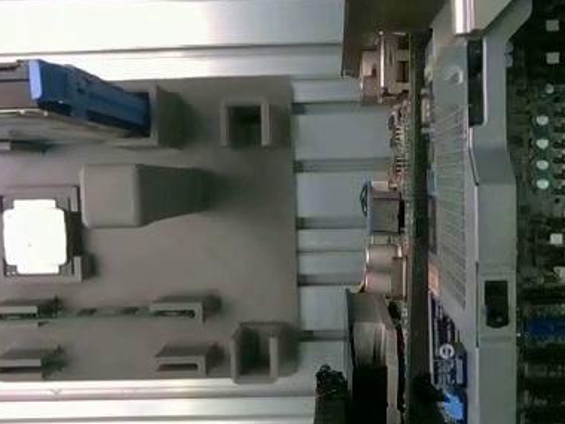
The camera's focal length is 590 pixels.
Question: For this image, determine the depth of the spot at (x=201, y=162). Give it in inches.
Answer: It's 16.3 in away.

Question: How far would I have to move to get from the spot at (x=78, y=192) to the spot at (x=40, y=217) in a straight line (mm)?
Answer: Estimated: 30 mm.

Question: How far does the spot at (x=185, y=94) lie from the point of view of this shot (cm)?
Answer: Looks like 41.4 cm.

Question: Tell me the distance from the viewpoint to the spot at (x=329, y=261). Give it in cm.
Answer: 41.4 cm from the camera.

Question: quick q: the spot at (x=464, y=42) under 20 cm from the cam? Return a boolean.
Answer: false

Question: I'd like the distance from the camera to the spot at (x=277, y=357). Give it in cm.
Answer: Its depth is about 37.7 cm.

